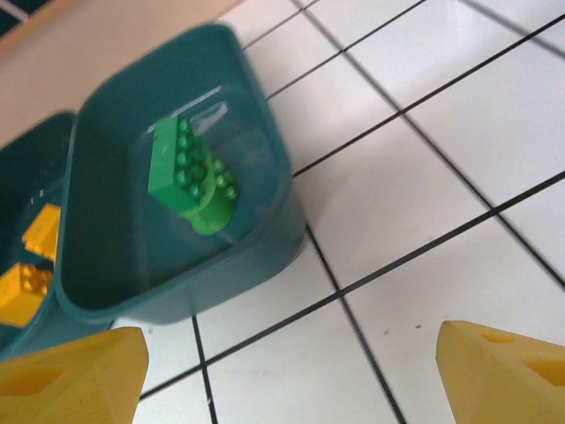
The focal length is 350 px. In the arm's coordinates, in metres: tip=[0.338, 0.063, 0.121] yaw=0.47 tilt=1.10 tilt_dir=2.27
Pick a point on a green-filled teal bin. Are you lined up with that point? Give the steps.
Green-filled teal bin: pixel (134, 261)
Spot straight below the gripper: (377, 391)
Error right in the picture ≈ -0.172 m
Error up in the picture ≈ 0.100 m
Picture right, in the arm's axes = (cos(yaw), sin(yaw)) = (cos(0.47), sin(0.47)) = (0.892, 0.453)
Picture up, in the arm's axes = (-sin(yaw), cos(yaw)) = (-0.453, 0.892)
Move = error right · picture right + error up · picture up = -0.172 · (0.892, 0.453) + 0.100 · (-0.453, 0.892) = (-0.199, 0.011) m
Goal = tip + move = (0.338, 0.063) + (-0.199, 0.011) = (0.139, 0.074) m
Length of the move = √((-0.199)² + 0.011²) = 0.199 m
Lined up (within 0.02 m)? 0.199 ≥ 0.02, so no
